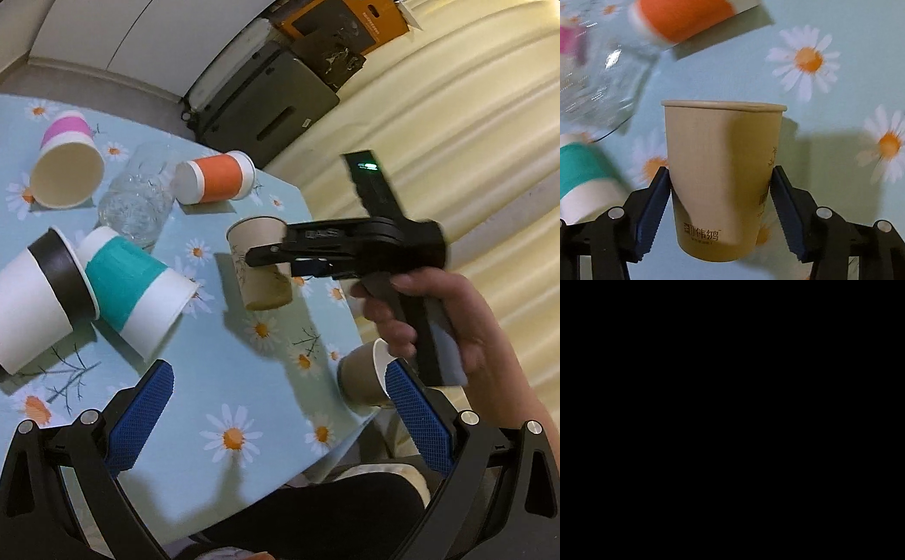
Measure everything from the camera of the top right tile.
Question: How far are the tan paper cup @ (721, 174) and pixel (792, 158) from each other in centimeters? Reply in plain English.
Answer: Measured point to point, the tan paper cup @ (721, 174) and pixel (792, 158) are 8.5 centimetres apart.

Question: How far does the camera sit from pixel (702, 35) in centimeters? Reply in plain English.
Answer: In camera coordinates, pixel (702, 35) has a depth of 17.7 centimetres.

Question: the depth at the tan paper cup @ (721, 174) in centimeters? Reply in plain English.
Answer: The tan paper cup @ (721, 174) appears at a camera distance of 9.6 centimetres.

Question: please estimate depth for pixel (792, 158)
Answer in centimeters. Reply in plain English.
Answer: The camera's distance to pixel (792, 158) comes out to 16.4 centimetres.

Question: Checking: how far is pixel (811, 153) from my camera right now in centimeters? Reply in plain English.
Answer: Along the camera's viewing axis, pixel (811, 153) is 16.1 centimetres out.

Question: Distance from camera: which is greater, pixel (636, 1) or pixel (711, 265)? Reply in plain English.
Answer: Given pixel (636, 1) and pixel (711, 265), the farther one from the lens is pixel (711, 265).

Question: From pixel (897, 119), how far is the daisy tablecloth @ (881, 32) in centimeters? Reply in plain English.
Answer: A string stretched from pixel (897, 119) to the daisy tablecloth @ (881, 32) would measure 7.8 centimetres.

Question: In the actual world, pixel (636, 1) is how far from pixel (703, 52) in centimeters? Reply in plain English.
Answer: Pixel (703, 52) lies at a distance from pixel (636, 1) of about 7.4 centimetres.

